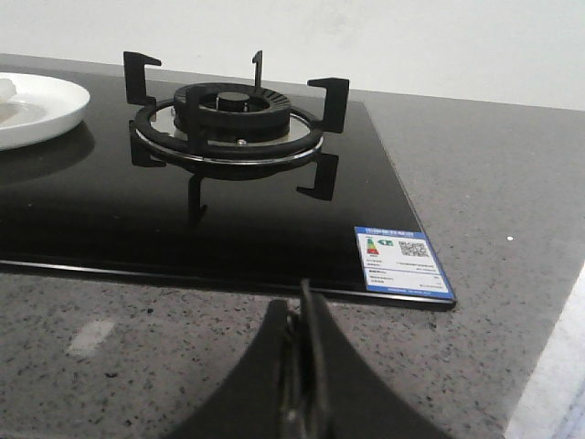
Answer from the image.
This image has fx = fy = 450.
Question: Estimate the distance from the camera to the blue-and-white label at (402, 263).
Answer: around 26.0 centimetres

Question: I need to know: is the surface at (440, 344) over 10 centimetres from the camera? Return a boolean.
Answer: true

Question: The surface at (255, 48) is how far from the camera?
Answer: around 66.5 centimetres

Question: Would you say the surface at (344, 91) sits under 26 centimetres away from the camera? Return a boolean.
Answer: false

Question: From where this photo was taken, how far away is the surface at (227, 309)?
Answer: around 22.0 centimetres

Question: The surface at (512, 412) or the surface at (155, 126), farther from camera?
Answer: the surface at (155, 126)

